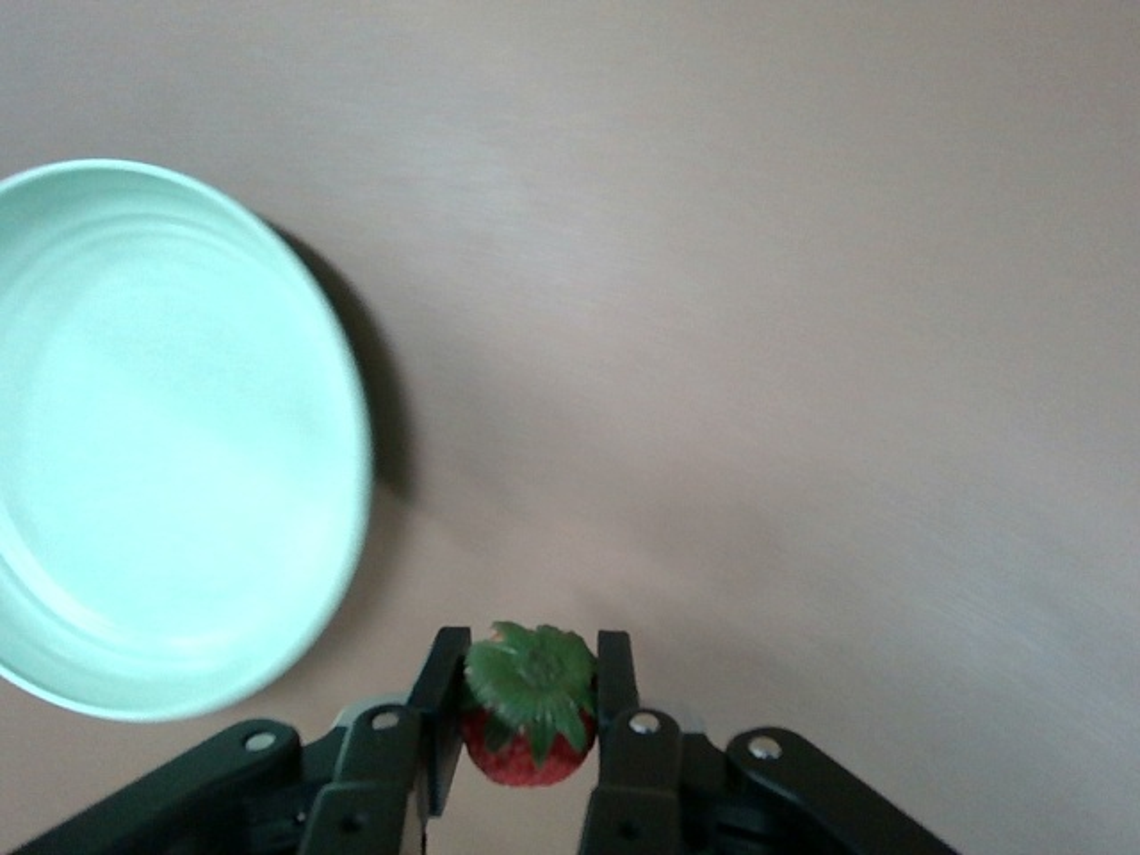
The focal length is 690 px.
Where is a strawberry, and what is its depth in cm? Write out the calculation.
Position in the image: (528, 725)
Endpoints: (522, 787), (536, 629)
Apparent span = √((536 - 522)² + (787 - 629)²) = 159 px
Physical span ≈ 3.1 cm
Depth = focal length × physical span / apparent span = 690 × 3.1 / 159 = 13.5 cm
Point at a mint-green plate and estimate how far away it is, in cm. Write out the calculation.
Position in the image: (187, 467)
Endpoints: (185, 177), (185, 715)
Apparent span = 715 - 177 = 538 px
Physical span ≈ 18.7 cm
Depth = focal length × physical span / apparent span = 690 × 18.7 / 538 = 24.0 cm
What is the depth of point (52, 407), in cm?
26.8
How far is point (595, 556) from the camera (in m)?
0.24
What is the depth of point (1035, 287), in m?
0.21
